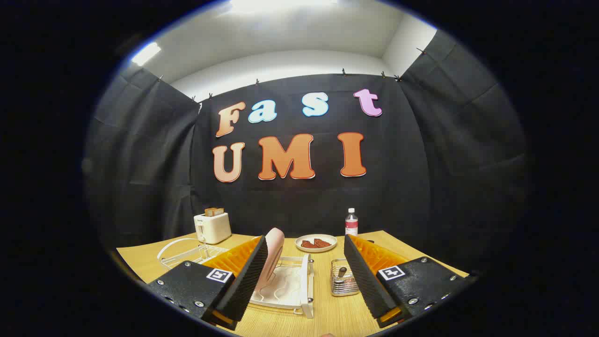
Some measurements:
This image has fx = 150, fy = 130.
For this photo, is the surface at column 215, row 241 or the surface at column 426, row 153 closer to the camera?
the surface at column 215, row 241
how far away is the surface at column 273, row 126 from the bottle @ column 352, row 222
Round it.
85 cm
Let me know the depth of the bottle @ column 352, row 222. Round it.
64 cm
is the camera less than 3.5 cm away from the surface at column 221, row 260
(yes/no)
no
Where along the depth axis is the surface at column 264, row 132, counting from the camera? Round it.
101 cm
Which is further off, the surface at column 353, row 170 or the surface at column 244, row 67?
the surface at column 244, row 67
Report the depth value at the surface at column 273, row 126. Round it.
101 cm
